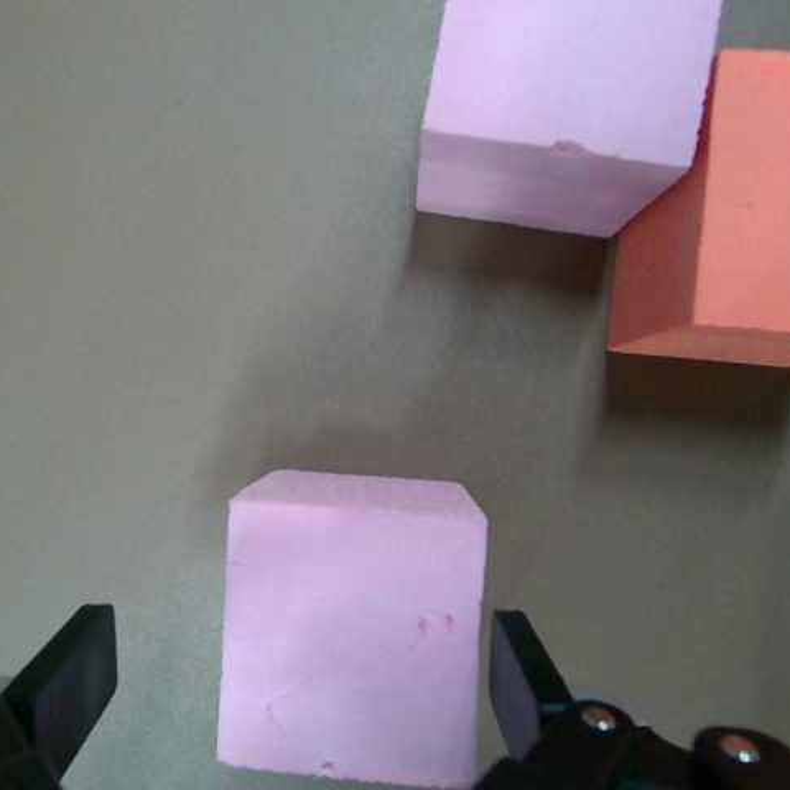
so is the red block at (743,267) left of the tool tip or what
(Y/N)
N
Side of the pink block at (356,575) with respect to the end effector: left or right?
Right
